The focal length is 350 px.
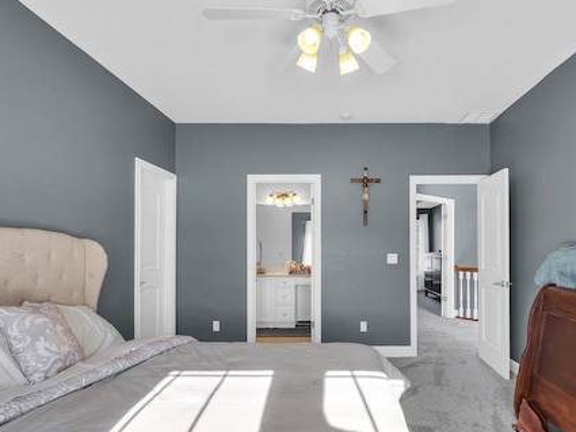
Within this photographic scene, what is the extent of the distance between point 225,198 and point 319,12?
2.55 m

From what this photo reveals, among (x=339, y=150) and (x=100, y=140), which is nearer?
(x=100, y=140)

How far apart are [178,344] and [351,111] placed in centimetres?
269

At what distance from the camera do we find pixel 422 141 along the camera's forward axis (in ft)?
12.7

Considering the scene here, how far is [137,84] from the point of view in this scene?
3218 millimetres

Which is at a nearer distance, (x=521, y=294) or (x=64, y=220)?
(x=64, y=220)

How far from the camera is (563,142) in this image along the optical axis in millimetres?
2487

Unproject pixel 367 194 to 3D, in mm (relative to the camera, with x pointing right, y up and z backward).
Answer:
(926, 237, -3892)

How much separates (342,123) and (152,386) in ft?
10.7

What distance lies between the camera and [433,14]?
6.67 ft

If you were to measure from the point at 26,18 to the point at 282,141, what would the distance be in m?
2.32

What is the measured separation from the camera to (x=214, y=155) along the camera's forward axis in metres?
4.14

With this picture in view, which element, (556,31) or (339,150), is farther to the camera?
(339,150)

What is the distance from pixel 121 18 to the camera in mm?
2287

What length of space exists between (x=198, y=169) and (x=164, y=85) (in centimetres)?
111

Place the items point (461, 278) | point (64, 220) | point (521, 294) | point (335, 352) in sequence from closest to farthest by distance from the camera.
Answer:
point (335, 352) → point (64, 220) → point (521, 294) → point (461, 278)

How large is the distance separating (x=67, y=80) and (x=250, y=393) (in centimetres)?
236

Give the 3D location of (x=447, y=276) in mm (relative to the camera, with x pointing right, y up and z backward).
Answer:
(2818, -1074, -5769)

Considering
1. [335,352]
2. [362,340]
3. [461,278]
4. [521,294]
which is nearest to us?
[335,352]

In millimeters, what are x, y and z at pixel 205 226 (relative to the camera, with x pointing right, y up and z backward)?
(-905, -137, -4100)

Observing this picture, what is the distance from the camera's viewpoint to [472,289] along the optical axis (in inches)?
218

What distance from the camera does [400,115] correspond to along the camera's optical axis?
3669 mm

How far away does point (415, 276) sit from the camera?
382cm
